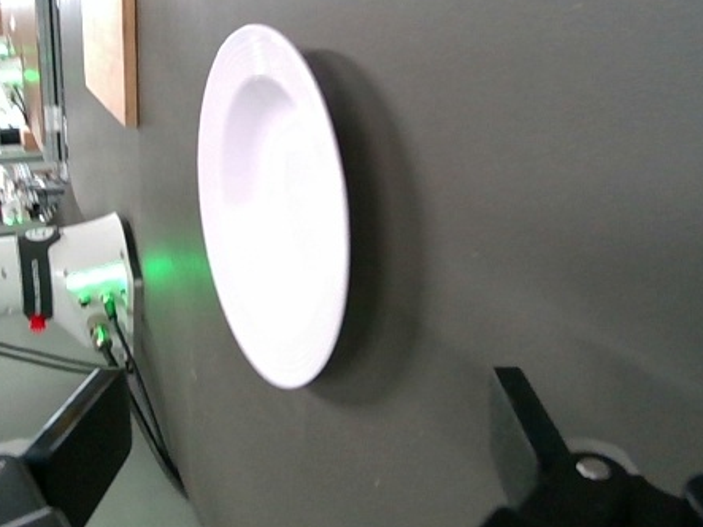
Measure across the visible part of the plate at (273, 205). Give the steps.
Actual size: about 20.8 cm
Edges: (256, 23), (292, 388)
Size in the image = sqrt((292 - 256)^2 + (388 - 23)^2) = 367 px
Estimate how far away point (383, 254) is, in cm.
31.9
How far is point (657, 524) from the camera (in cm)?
9.8
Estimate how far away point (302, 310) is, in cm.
35.7
